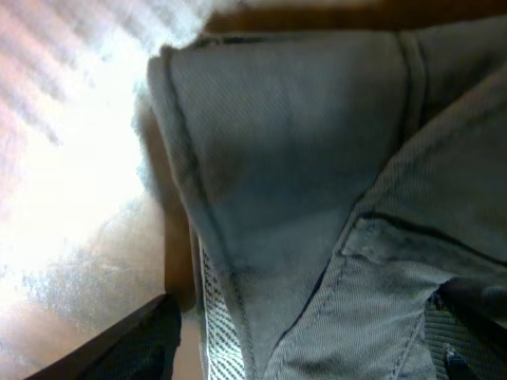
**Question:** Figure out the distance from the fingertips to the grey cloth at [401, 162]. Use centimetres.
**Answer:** The fingertips are 5.1 cm from the grey cloth at [401, 162].

